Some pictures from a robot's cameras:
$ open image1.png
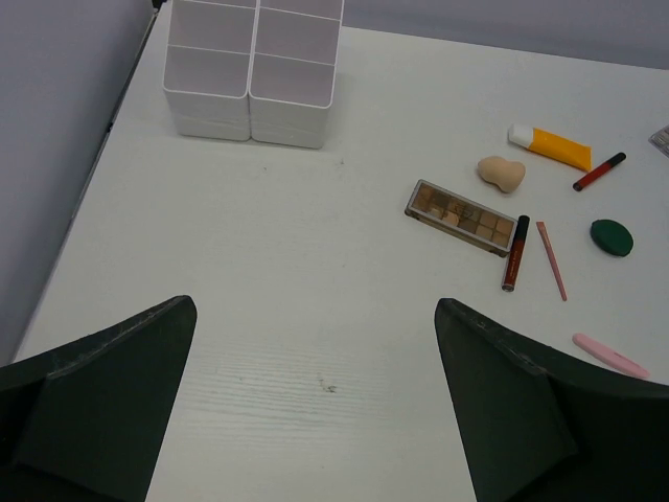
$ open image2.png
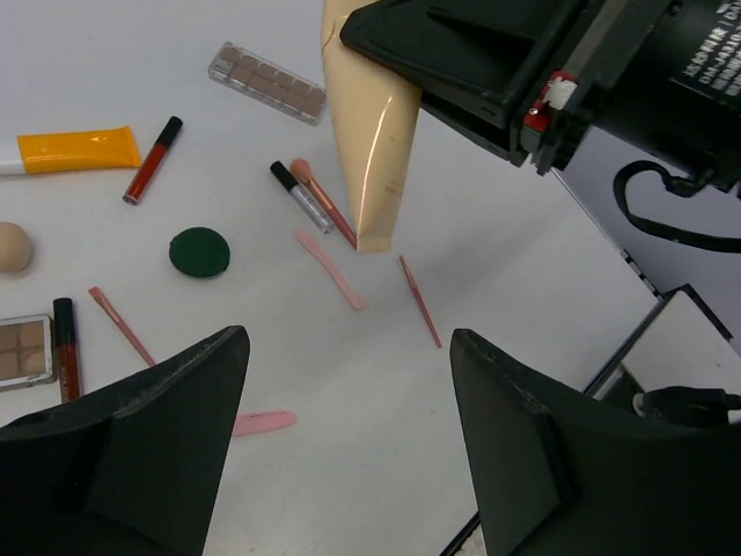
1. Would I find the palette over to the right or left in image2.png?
Left
